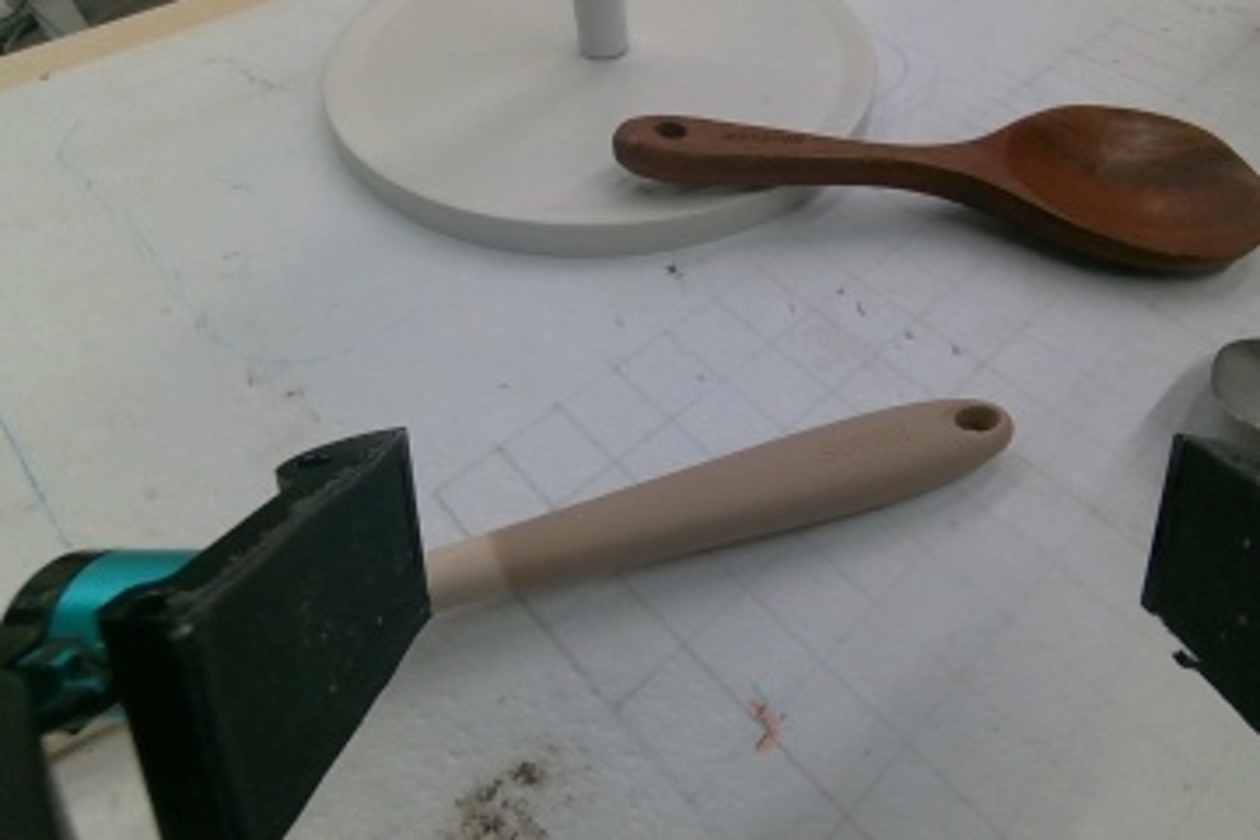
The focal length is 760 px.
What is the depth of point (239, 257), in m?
0.237
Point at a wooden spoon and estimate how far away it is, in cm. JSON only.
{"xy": [1118, 183], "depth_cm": 25.3}
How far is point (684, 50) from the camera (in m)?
0.293
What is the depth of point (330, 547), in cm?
7.3
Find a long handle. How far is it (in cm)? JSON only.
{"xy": [862, 463], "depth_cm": 18.0}
